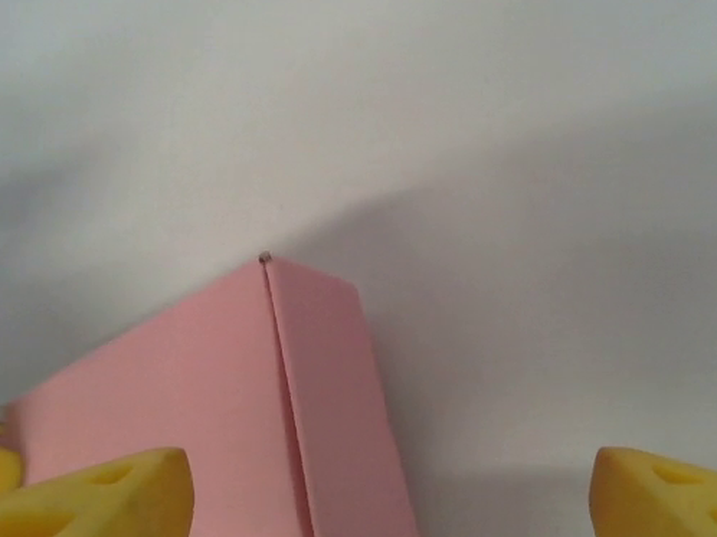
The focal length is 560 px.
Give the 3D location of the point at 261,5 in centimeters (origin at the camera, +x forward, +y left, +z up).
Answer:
(26.1, 4.5, 12.3)

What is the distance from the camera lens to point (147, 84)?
0.293 metres

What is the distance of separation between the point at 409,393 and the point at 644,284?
80mm

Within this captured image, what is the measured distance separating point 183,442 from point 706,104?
0.179 m

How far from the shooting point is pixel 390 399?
7.39 inches

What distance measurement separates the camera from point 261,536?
14.0 cm

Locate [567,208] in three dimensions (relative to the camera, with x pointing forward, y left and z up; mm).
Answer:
(169, -65, 19)

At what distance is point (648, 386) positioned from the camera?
148mm

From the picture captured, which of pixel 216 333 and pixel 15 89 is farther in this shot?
pixel 15 89

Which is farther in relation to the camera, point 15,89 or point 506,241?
point 15,89

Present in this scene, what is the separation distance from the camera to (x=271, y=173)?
0.775 ft

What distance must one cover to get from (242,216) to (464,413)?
12.4 cm

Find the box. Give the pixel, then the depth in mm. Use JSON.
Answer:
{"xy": [259, 444], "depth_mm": 145}

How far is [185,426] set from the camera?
0.164m

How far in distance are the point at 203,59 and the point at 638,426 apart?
0.799 ft

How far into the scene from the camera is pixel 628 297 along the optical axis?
15.5 centimetres

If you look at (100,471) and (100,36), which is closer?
(100,471)

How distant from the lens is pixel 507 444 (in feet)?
0.541
